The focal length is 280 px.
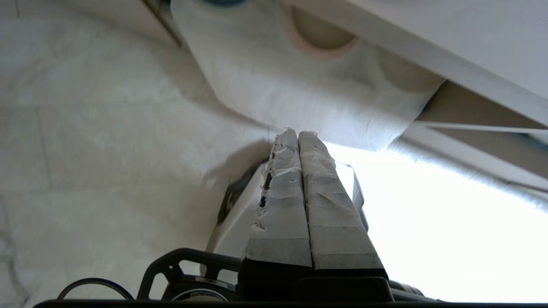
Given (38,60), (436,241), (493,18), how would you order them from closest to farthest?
1. (493,18)
2. (38,60)
3. (436,241)

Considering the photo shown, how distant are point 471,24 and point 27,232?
5.121 feet

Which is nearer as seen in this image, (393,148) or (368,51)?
(368,51)

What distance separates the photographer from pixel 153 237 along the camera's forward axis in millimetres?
1210

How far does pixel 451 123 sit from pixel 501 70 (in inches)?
15.93

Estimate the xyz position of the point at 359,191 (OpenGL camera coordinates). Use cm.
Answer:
(31.5, -12.8, -103.2)

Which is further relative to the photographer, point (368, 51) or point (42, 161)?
point (42, 161)

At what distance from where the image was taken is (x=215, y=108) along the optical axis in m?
1.152

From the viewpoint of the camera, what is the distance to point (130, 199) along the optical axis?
3.842 feet

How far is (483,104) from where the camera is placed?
0.632 m

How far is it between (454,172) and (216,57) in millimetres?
1258

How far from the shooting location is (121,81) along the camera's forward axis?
1.090 m

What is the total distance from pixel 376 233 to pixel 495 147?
634 millimetres

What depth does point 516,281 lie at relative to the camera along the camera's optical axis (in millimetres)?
1517

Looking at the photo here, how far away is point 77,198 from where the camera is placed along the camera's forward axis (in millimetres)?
1141

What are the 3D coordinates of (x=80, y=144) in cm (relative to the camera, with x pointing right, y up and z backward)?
(-78.0, 5.0, -110.9)

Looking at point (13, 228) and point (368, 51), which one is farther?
point (13, 228)

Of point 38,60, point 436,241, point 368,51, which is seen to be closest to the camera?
point 368,51

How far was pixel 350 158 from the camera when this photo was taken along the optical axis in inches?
49.90

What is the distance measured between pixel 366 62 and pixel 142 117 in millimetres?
875

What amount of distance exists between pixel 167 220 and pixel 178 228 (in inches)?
2.25

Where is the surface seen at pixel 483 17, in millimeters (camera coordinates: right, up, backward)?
(242, 161, -319)

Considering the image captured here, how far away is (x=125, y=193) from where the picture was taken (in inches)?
45.85
